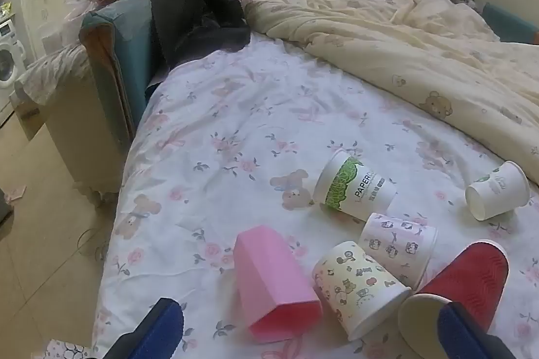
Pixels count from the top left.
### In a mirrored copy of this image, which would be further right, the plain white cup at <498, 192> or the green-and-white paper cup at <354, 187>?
the green-and-white paper cup

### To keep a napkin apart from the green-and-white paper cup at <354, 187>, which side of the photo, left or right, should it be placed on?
left

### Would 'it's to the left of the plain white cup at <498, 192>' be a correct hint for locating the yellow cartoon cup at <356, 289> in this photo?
yes

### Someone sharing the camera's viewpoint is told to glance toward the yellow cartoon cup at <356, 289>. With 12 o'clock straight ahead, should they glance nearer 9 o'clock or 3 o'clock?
3 o'clock

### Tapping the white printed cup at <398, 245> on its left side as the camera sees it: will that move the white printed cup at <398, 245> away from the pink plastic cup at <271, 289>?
yes

